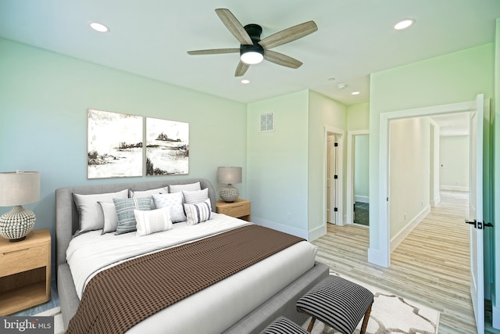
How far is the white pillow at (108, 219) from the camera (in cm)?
260.0
